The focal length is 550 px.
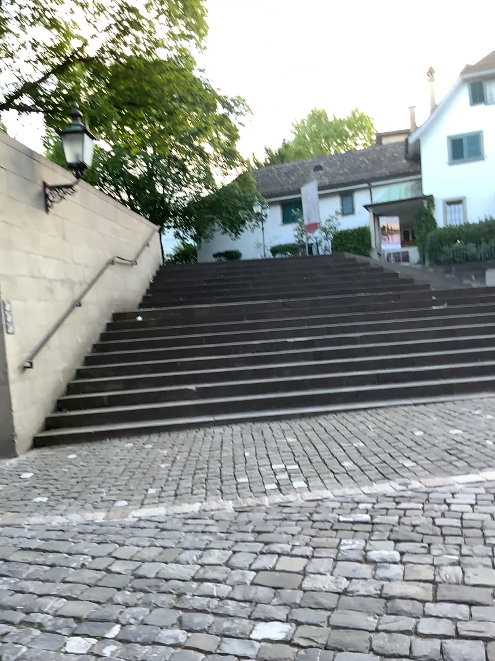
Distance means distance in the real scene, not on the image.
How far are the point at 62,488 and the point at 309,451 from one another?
2065mm

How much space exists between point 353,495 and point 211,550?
1.13 metres

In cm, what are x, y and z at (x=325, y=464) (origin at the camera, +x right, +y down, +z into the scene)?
(63, 113, 441)

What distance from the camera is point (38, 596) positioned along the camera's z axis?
2678mm

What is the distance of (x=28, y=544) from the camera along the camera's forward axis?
10.9 feet

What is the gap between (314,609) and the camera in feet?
7.75

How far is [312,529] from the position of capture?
10.5 feet

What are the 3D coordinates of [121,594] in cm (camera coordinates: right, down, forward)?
(-60, 130, 265)

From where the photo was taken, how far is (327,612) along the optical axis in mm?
2334

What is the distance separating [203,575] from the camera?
9.04 feet

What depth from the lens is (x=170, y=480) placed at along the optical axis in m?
4.37

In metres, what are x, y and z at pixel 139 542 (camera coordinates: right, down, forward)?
(-0.63, 1.29, 3.24)

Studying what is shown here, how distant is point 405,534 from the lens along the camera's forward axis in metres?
3.02

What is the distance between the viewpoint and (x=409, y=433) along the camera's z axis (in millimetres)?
4977
